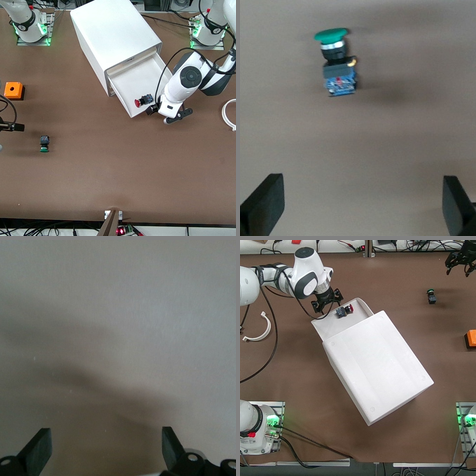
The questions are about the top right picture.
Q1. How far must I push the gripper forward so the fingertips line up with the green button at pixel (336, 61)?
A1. 167 mm

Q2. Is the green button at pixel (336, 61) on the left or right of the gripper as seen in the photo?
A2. left

